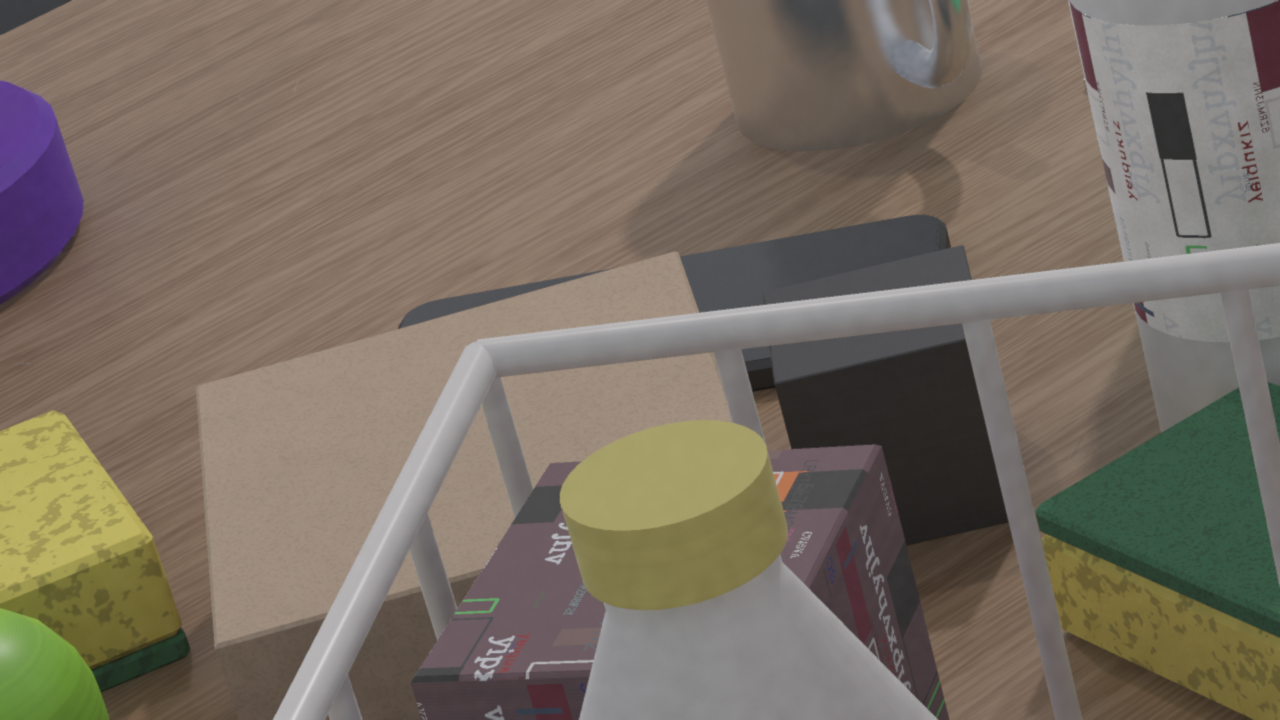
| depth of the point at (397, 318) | 109.2 cm |
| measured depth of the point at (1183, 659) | 83.2 cm |
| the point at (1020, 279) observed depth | 73.8 cm |
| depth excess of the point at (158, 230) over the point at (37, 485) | 20.9 cm |
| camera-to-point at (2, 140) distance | 118.0 cm |
